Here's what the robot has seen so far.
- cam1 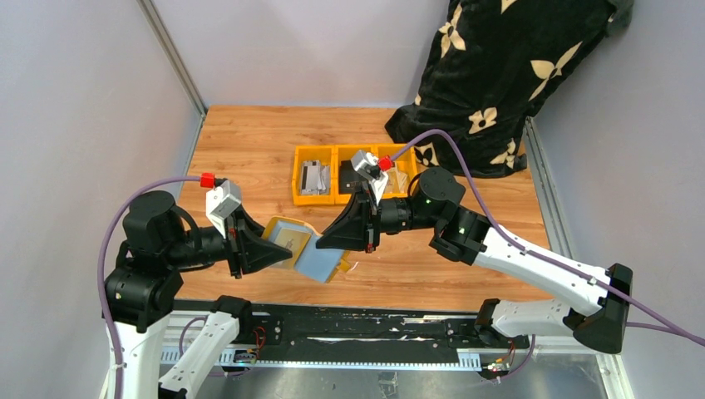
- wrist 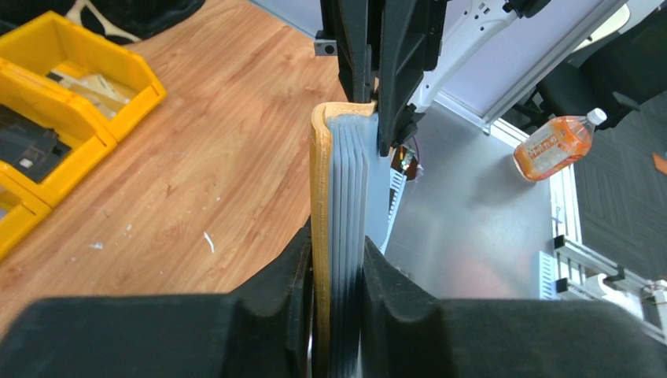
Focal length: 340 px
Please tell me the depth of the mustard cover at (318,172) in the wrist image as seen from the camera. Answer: Around 9.7 centimetres.
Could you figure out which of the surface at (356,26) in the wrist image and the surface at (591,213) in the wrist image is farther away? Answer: The surface at (591,213) in the wrist image, by depth.
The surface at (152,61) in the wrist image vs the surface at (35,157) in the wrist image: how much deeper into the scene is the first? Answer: Roughly 16.7 centimetres farther from the camera.
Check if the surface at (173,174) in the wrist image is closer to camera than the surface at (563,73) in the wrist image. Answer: Yes
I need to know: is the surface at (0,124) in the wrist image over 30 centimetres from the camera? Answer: Yes
